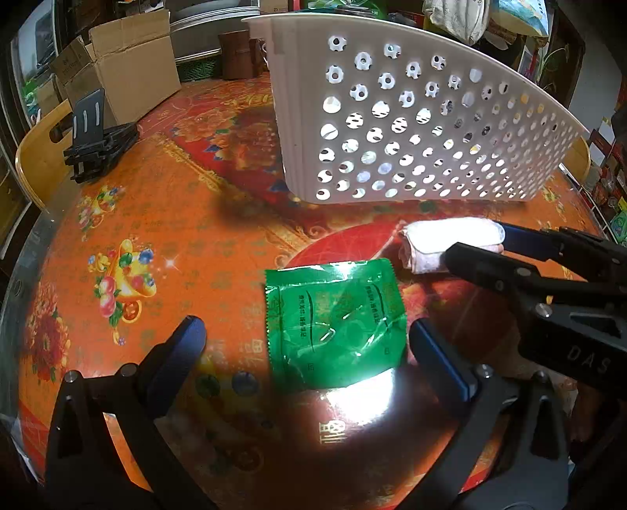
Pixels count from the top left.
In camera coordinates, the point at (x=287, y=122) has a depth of 10.9 cm.
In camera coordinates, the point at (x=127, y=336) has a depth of 11.1 cm.
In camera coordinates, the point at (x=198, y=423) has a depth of 8.9 cm.
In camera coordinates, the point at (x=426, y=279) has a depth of 13.8 cm.
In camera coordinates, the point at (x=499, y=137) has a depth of 10.2 cm.
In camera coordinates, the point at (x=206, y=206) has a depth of 17.2 cm.
